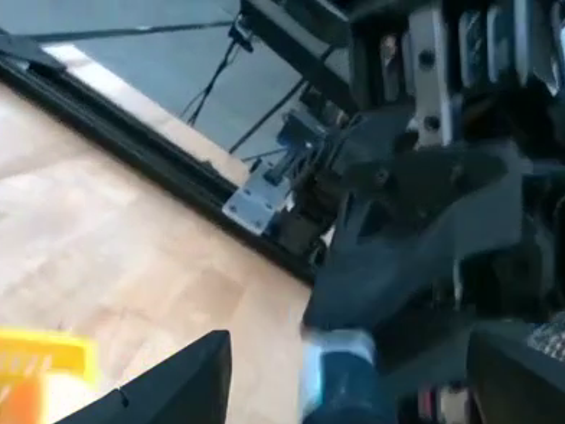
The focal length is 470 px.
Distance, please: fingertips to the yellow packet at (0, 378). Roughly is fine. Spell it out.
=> eight inches
